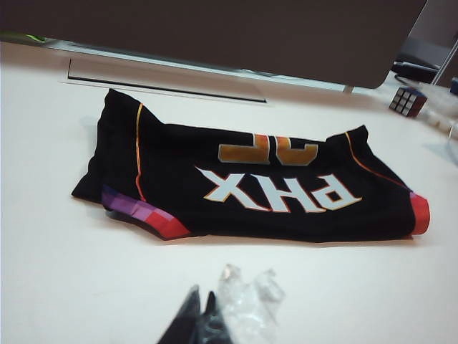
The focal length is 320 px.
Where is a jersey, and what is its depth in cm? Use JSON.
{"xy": [250, 186], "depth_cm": 39.6}
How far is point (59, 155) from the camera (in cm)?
36.9
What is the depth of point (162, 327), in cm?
23.9
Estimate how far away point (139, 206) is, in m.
0.31
